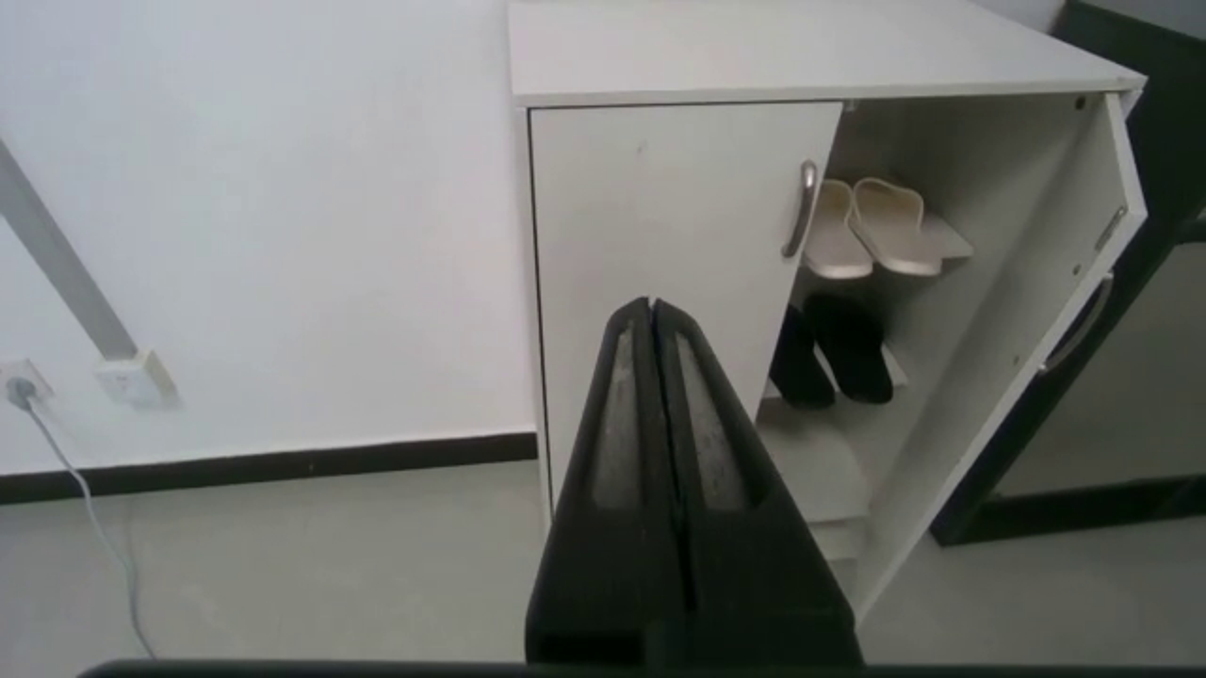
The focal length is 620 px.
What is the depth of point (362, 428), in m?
1.084
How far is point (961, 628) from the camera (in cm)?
100.8
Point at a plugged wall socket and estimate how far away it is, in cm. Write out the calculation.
Location: (136, 379)
Edges: (107, 391), (167, 374)
Size in pixels = √((167 − 107)² + (391 − 374)²) = 62 px
Physical size ≈ 8.9 cm
Depth = focal length × physical size ÷ size in pixels = 620 × 8.9 ÷ 62 = 89.0 cm
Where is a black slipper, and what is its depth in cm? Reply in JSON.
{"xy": [848, 330], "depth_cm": 91.4}
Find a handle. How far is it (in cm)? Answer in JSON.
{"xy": [811, 181], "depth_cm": 52.4}
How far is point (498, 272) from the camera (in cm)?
90.3
